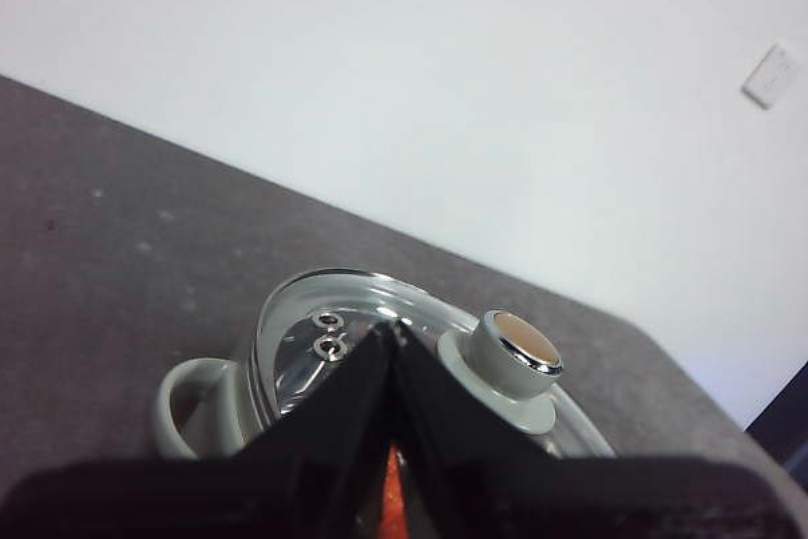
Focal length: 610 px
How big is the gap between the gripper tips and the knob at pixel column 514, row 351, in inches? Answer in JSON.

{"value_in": 6.7}

